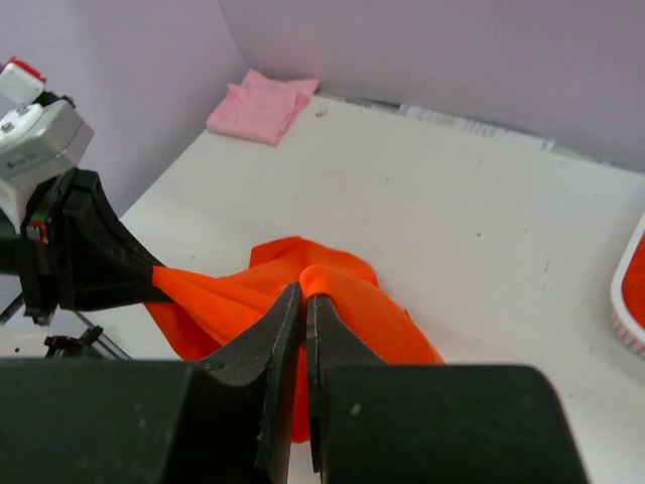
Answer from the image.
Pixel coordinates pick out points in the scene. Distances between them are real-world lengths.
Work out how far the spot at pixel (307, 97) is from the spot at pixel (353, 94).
4.3 inches
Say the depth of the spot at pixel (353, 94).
37.4 inches
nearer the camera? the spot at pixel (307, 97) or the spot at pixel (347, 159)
the spot at pixel (347, 159)
